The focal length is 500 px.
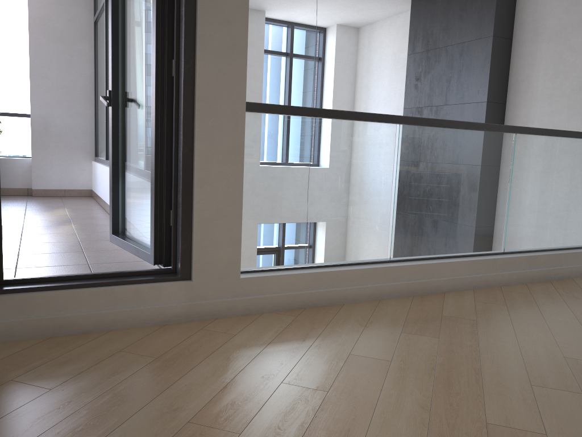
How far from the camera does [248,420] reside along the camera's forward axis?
1617mm

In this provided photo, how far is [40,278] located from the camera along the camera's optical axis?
229 centimetres

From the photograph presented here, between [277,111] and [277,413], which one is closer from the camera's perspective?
[277,413]

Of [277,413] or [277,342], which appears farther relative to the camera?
[277,342]

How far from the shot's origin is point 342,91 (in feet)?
28.5

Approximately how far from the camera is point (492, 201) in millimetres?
3478

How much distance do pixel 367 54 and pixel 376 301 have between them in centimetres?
639

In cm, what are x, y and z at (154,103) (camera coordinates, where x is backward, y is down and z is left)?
(-250, -57, 68)

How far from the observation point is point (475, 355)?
223cm

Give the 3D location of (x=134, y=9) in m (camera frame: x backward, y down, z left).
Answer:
(-2.80, -1.16, 0.87)

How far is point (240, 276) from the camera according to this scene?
2607mm

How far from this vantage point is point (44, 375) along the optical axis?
186 centimetres

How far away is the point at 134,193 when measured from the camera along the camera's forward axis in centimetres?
292

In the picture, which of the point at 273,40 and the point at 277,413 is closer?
the point at 277,413

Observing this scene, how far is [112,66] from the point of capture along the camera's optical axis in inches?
118

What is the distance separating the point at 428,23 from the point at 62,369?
248 inches

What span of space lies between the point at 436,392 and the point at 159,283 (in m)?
1.35

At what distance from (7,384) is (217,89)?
1.51 metres

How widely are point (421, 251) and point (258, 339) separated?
142cm

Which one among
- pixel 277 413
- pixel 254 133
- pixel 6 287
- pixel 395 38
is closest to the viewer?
pixel 277 413

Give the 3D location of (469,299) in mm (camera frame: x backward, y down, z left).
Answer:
(-3131, 500, -1110)

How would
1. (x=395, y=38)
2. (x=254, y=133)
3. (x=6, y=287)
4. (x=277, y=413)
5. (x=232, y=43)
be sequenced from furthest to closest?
(x=395, y=38)
(x=254, y=133)
(x=232, y=43)
(x=6, y=287)
(x=277, y=413)

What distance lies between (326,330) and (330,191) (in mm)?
819
